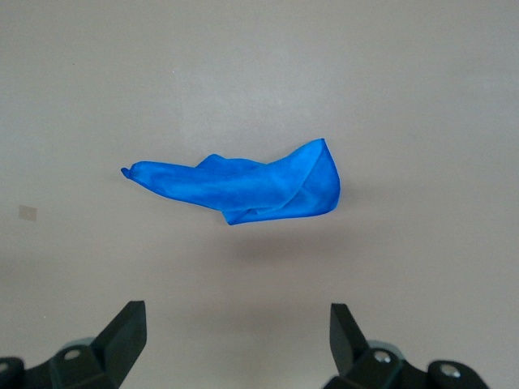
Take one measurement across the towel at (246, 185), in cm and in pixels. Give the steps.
Actual size ≈ 28.3 cm
Edges: (164, 196), (338, 174)
Size in the image = √((338 - 164)² + (196 - 174)²) = 175 px
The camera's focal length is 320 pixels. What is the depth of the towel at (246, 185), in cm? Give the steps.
Distance = focal length × actual size / size in the image = 320 × 28.3 / 175 = 51.7 cm
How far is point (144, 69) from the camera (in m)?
0.49
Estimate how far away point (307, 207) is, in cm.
51.7
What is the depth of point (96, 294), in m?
0.55
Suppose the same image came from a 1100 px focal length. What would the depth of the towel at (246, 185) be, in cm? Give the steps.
Distance = focal length × actual size / size in the image = 1100 × 28.3 / 175 = 177.9 cm
